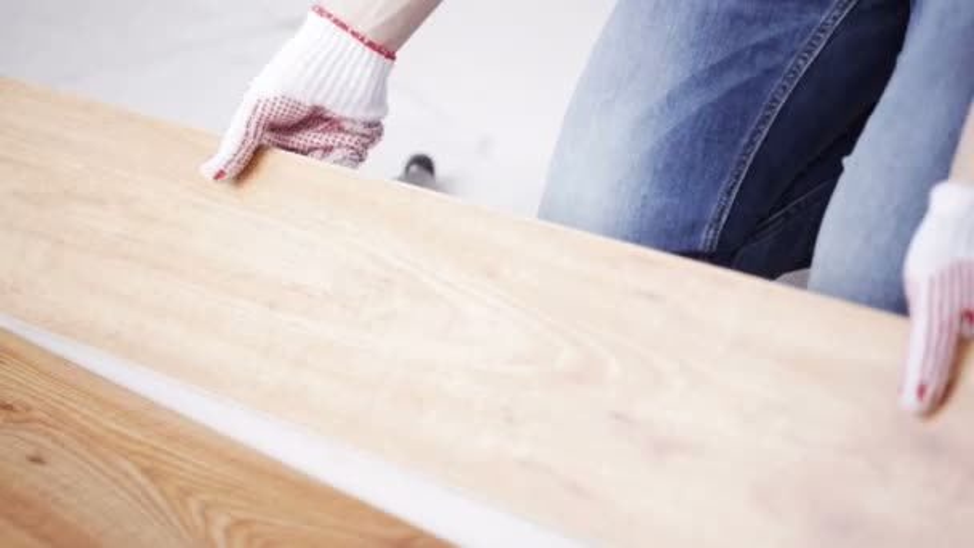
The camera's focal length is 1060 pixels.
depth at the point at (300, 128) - 84.3 cm
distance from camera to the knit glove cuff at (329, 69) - 81.4 cm
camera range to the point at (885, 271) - 70.8 cm
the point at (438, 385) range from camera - 68.8 cm
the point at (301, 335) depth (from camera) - 72.6 cm
